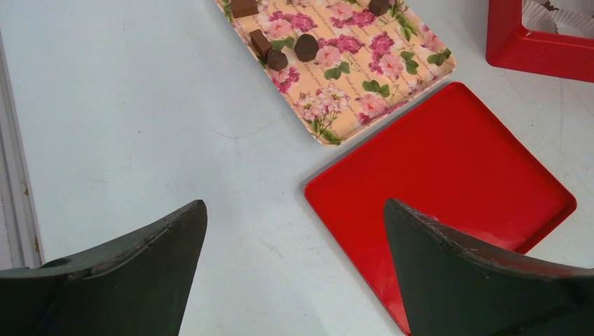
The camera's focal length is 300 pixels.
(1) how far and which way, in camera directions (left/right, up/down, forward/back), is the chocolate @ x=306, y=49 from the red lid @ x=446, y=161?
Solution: 16.8 centimetres to the left, 14.3 centimetres up, 2.2 centimetres forward
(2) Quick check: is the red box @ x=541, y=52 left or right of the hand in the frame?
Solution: Right
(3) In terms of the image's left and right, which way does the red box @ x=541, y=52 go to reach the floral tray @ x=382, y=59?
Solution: Left
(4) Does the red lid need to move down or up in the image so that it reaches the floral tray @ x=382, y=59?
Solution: Up
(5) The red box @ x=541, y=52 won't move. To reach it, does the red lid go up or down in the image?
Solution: Up
